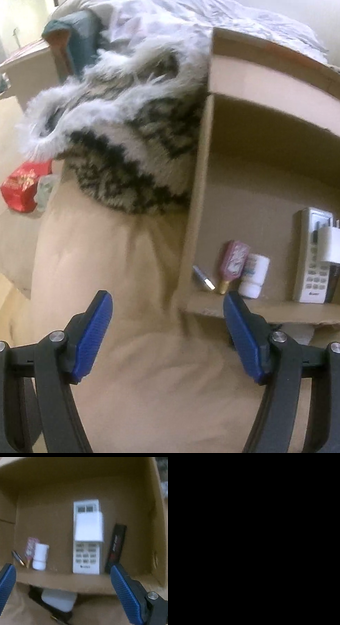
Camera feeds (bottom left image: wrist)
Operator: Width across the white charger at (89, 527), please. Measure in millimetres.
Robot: About 41 millimetres.
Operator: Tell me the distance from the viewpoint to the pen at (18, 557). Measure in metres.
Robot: About 0.297 metres.
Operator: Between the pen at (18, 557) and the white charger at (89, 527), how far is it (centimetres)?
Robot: About 17.1 centimetres.
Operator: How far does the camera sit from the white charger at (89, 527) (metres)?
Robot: About 0.209 metres.
